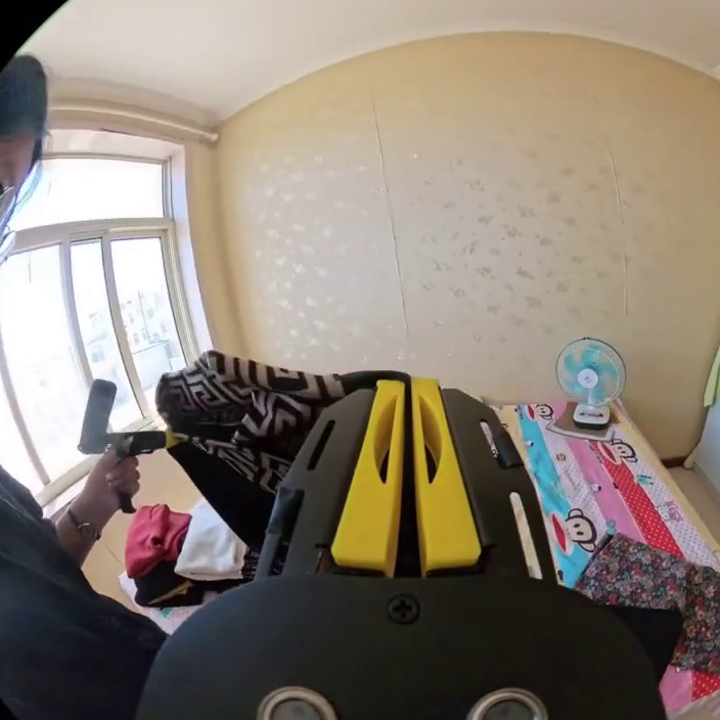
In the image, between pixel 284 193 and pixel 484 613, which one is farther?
pixel 284 193

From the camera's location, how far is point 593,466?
34.41 inches

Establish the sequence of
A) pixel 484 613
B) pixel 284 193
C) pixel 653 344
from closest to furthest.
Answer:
pixel 484 613
pixel 653 344
pixel 284 193

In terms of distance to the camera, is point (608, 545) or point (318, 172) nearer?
point (608, 545)

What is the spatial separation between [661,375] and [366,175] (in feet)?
6.78

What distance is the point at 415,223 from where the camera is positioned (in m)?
1.44

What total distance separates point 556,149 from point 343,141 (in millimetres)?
1161

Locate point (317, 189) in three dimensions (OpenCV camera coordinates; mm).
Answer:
(-279, -1017, 1573)

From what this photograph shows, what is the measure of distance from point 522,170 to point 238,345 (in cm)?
213.0

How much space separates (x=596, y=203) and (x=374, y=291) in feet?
4.35

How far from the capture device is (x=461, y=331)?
1.52 metres

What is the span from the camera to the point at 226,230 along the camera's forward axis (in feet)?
6.25

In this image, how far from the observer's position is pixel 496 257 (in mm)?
1331

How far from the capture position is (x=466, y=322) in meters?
1.50

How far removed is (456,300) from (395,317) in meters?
0.37

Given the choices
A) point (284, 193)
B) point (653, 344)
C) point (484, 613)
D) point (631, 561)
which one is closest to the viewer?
point (484, 613)

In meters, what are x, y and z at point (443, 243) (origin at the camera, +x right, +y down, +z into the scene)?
(0.424, -0.624, 1.419)

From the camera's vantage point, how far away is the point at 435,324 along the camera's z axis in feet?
5.15

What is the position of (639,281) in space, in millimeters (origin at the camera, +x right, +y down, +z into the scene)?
(1449, -470, 1022)

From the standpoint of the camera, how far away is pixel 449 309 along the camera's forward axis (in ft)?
4.96

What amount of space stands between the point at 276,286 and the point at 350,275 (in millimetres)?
549

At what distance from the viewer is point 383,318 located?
1677 millimetres

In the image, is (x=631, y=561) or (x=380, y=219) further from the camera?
(x=380, y=219)
